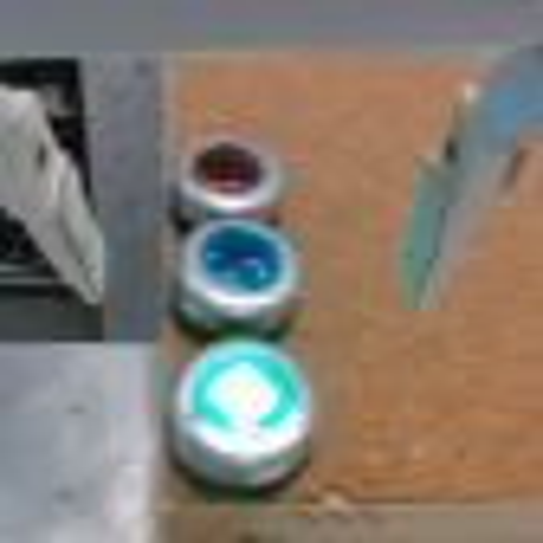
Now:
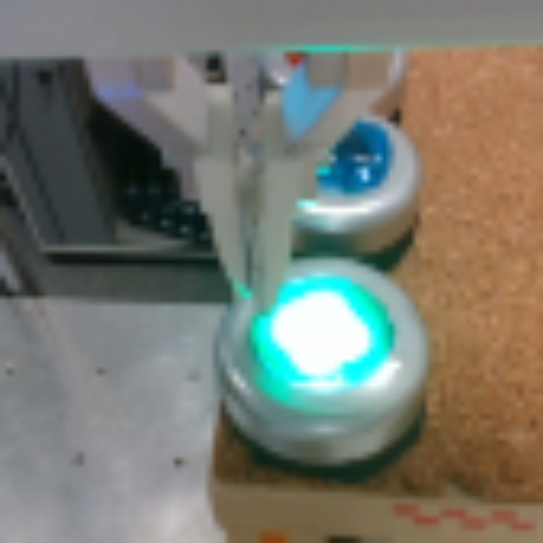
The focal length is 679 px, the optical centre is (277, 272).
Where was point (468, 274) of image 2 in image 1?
[335, 342]
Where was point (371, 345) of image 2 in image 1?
[279, 402]
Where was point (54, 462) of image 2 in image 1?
out of view
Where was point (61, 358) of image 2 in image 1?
out of view
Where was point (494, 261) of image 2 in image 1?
[352, 332]
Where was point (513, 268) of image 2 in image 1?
[365, 336]
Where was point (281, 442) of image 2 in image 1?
[218, 473]
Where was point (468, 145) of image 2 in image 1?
[331, 241]
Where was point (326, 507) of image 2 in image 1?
[245, 517]
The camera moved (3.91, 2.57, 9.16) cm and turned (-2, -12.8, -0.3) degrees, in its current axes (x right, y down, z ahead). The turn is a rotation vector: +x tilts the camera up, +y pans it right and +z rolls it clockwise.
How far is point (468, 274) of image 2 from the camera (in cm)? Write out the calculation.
Match in image 1: (335, 342)
Lens distortion: small
Without the rotation = (335, 342) rotated by (2, 12.8, 0.3) degrees = (493, 321)
Disparity in y = 321 − 274 = 47 px
Pixels from centre = 321 − 272 = 49 px
Depth = (focal length × move down − pixels from centre × move ahead) ÷ disparity = (679 × 2.57 − 49 × 9.16) ÷ 47 = (1745.03 − 448.84) ÷ 47 = 1296.19 ÷ 47 = 27.6 cm
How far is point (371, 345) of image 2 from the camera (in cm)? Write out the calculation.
Match in image 1: (279, 402)
Lens distortion: small
Without the rotation = (279, 402) rotated by (2, 12.8, 0.3) degrees = (432, 381)
Disparity in x = 432 − 371 = 61 px
Pixels from centre = 432 − 277 = 155 px
Depth = (focal length × move right − pixels from centre × move ahead) ÷ disparity = (679 × 3.91 − 155 × 9.16) ÷ 61 = (2654.89 − 1419.8) ÷ 61 = 1235.09 ÷ 61 = 20.2 cm
